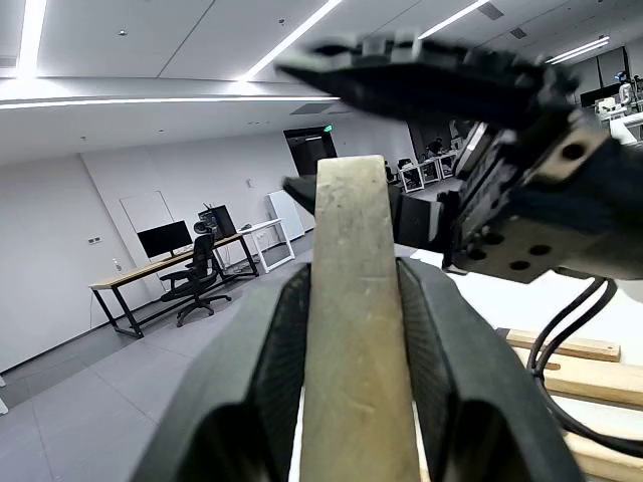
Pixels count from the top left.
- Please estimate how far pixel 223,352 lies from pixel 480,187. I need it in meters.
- Best guess: 0.150 meters.
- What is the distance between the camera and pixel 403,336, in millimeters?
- Estimated at 85 millimeters.
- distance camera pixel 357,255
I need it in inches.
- Looks like 3.9 inches.
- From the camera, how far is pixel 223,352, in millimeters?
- Around 61 millimeters.
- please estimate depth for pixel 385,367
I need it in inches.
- Pixel 385,367 sits about 3.2 inches away.
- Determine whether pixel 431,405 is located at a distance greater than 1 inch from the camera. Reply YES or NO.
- YES.
